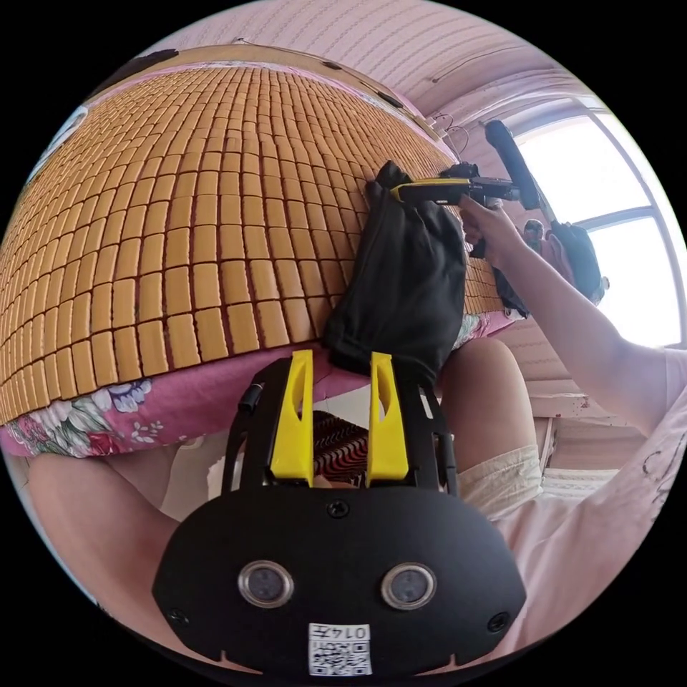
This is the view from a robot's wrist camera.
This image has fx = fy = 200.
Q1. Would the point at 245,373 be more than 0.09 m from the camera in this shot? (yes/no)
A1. yes

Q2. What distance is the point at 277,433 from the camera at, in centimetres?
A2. 7.1 cm.

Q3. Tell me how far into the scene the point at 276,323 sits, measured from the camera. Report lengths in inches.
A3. About 7.2 in.

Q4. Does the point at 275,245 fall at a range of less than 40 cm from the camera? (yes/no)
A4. yes

